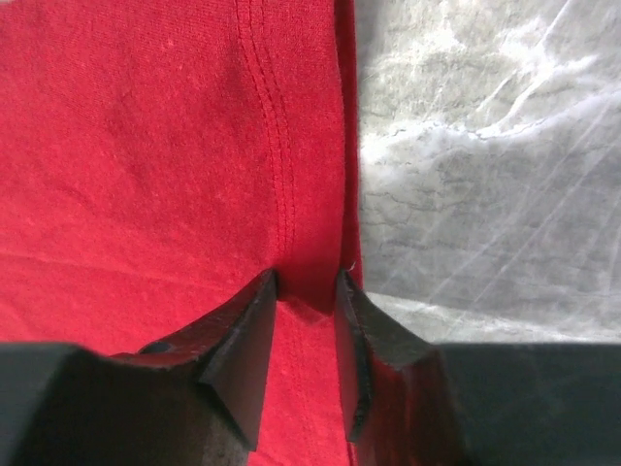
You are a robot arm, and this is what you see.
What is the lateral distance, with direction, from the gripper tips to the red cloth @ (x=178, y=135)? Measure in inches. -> Left by 1.7 in
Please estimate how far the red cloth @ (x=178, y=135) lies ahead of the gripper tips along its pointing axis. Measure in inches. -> About 1.2 in
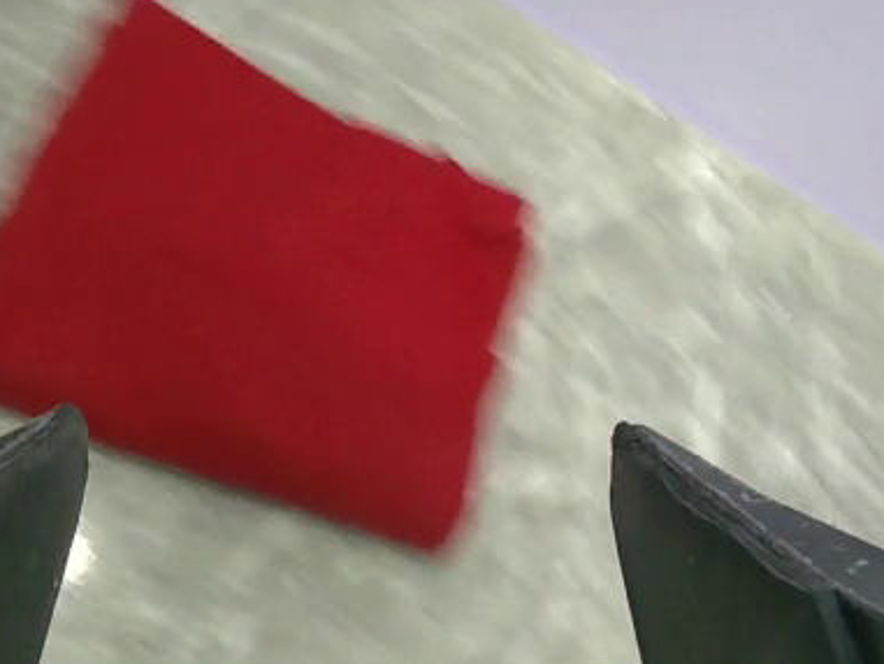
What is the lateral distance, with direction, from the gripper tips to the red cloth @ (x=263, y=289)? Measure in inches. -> Left by 2.0 in
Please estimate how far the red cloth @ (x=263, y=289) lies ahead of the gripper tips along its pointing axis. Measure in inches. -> About 8.0 in
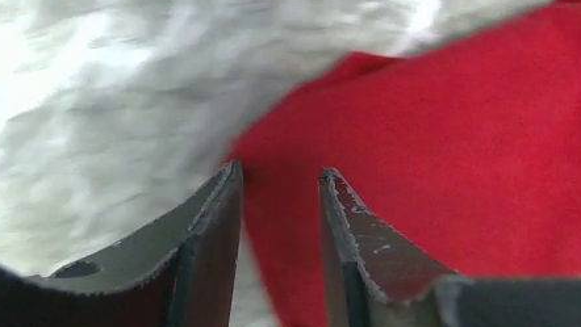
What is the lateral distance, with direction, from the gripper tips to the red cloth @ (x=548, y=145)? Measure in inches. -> Right by 3.8 in
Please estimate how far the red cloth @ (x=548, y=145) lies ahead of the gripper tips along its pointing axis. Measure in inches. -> About 1.3 in
